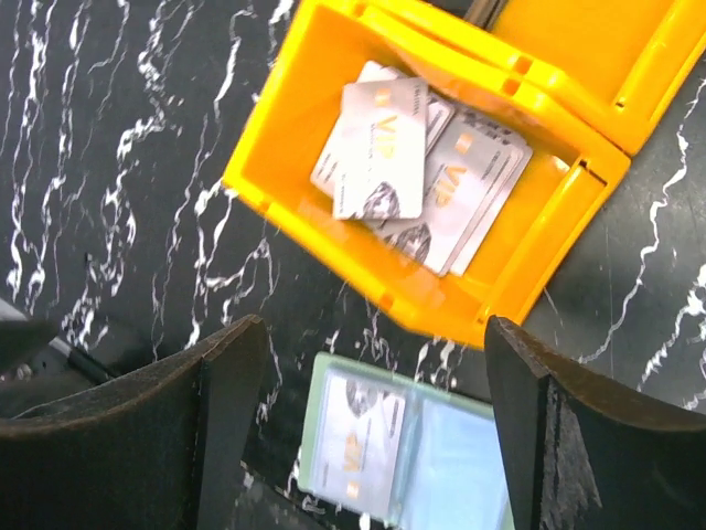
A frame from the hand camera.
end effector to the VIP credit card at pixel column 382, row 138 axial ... 16.2 centimeters
